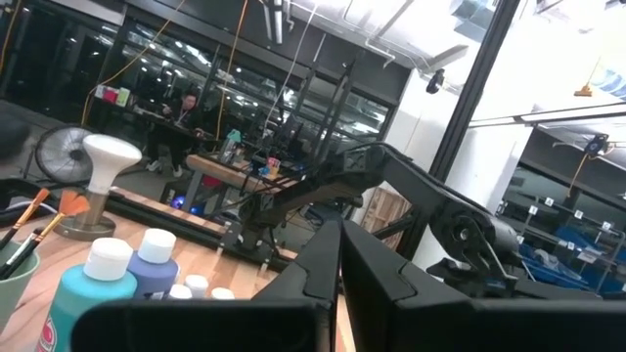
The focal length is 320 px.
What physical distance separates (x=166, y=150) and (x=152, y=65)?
105.9 centimetres

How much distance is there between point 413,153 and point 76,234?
13.829 ft

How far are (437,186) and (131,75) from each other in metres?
4.20

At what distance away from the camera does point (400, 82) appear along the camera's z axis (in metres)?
4.35

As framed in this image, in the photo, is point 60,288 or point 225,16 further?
point 225,16

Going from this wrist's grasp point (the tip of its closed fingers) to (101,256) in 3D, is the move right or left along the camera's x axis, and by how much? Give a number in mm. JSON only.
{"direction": "left", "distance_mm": 171}

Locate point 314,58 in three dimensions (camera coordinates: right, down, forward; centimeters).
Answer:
(-0.8, -157.5, 412.5)

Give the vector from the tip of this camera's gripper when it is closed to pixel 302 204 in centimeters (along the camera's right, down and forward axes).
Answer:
(-3.5, 3.3, 52.7)

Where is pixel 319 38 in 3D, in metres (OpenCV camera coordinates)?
(0.056, -1.837, 4.133)

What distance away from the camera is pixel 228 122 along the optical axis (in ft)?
12.69

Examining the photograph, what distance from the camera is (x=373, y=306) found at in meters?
0.07

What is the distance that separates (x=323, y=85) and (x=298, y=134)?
0.73 meters

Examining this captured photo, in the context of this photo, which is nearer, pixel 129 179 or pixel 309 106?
pixel 129 179

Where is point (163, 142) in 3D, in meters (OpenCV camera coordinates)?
(-1.728, -0.418, 3.601)

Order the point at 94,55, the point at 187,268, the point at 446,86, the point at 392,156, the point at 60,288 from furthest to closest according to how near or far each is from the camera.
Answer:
the point at 446,86, the point at 94,55, the point at 187,268, the point at 392,156, the point at 60,288

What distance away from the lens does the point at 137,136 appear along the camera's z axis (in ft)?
11.73

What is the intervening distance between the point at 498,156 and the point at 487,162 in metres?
0.14

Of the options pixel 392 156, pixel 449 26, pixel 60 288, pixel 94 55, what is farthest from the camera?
pixel 94 55

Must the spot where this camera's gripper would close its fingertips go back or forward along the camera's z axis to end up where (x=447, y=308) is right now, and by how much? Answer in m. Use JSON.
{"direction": "back", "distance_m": 0.068}

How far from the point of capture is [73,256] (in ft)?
1.60

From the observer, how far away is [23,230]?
1.657 feet

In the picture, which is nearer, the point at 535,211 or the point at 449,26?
the point at 449,26

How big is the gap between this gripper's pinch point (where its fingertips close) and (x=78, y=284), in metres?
0.23

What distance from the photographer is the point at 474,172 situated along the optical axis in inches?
141.43

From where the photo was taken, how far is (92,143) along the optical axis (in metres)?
0.53

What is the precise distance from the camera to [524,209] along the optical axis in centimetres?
394.0

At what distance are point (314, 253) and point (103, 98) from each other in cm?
424.6
